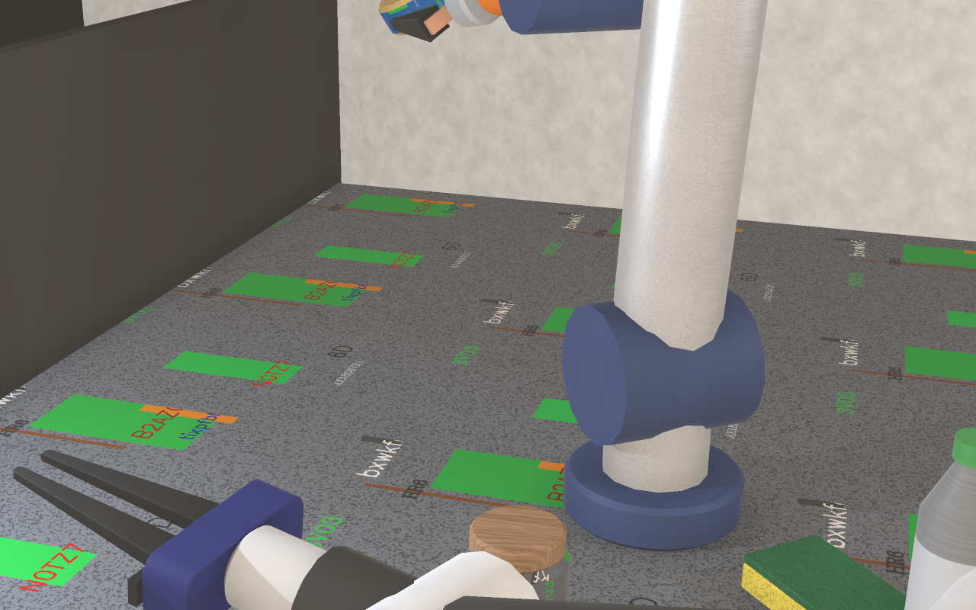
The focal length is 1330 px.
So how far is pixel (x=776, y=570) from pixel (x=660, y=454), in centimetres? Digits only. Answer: 12.3
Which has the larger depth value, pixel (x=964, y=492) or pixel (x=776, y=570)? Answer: pixel (x=776, y=570)
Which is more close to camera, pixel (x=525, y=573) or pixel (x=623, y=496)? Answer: pixel (x=525, y=573)
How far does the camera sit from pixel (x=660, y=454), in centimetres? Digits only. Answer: 96.8
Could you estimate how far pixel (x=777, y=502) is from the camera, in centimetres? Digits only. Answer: 104.0
